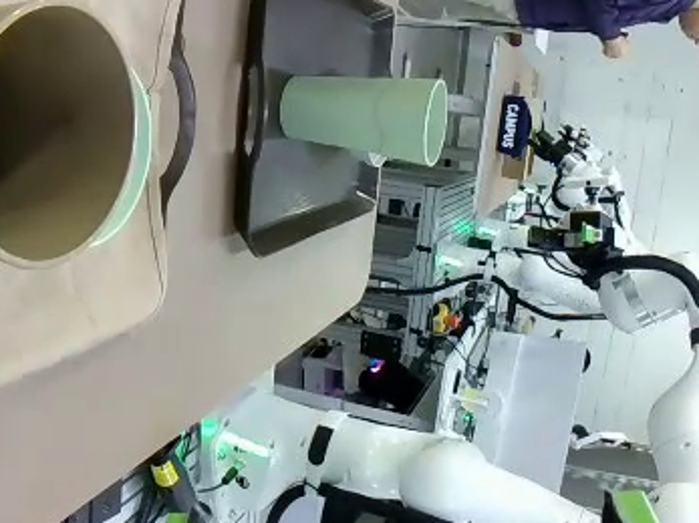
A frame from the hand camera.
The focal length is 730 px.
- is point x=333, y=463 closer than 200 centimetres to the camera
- Yes.
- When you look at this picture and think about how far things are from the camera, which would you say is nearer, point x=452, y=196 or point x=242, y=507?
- Point x=242, y=507.
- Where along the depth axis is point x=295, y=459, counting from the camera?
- Approx. 102.3 centimetres.
